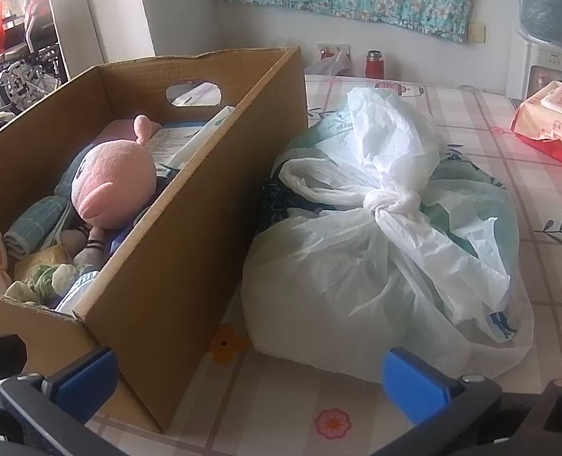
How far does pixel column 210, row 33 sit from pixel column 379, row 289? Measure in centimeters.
About 195.0 cm
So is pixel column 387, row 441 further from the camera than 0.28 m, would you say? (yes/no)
No
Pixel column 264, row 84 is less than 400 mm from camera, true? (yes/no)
Yes
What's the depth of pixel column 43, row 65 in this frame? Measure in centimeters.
About 160.0 cm
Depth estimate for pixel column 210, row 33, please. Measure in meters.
About 1.863 m
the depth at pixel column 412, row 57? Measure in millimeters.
About 1758 mm
